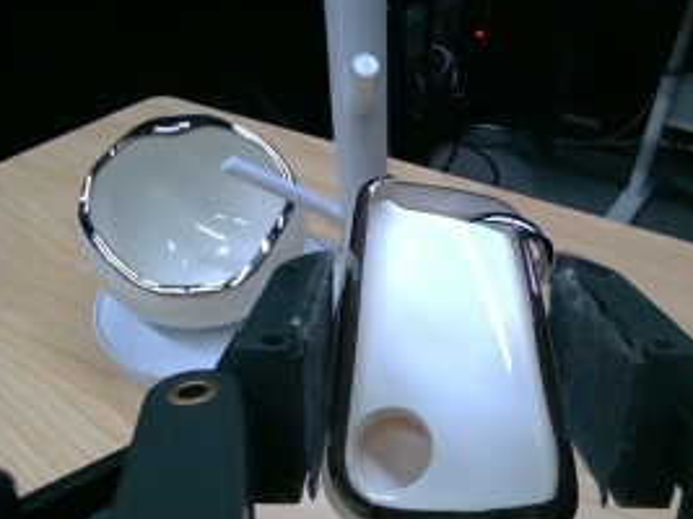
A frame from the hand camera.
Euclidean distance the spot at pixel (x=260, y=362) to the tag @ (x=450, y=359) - 1 inch
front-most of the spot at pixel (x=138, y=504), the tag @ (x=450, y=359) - the spot at pixel (x=138, y=504)
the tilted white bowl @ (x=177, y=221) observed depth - 16 inches
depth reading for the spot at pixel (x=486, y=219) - 4 inches
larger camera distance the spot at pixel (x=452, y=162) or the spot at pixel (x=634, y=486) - the spot at pixel (x=452, y=162)
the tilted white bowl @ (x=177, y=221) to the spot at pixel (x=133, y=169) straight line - 2 inches
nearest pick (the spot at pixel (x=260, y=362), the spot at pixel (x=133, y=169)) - the spot at pixel (x=260, y=362)
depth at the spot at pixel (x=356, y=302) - 4 inches
